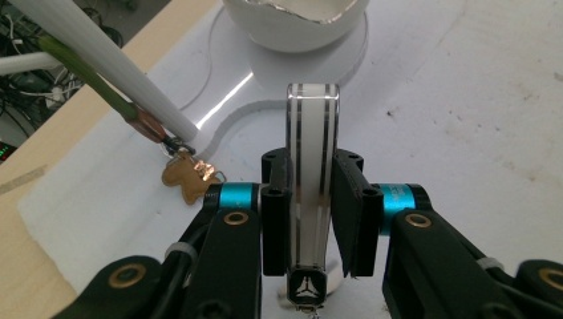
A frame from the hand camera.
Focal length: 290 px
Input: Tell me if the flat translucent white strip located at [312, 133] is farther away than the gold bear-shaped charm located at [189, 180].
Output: no
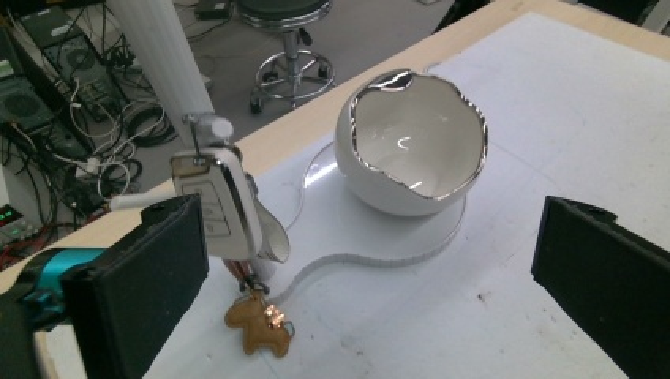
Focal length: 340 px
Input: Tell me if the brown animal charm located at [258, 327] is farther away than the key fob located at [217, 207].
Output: yes
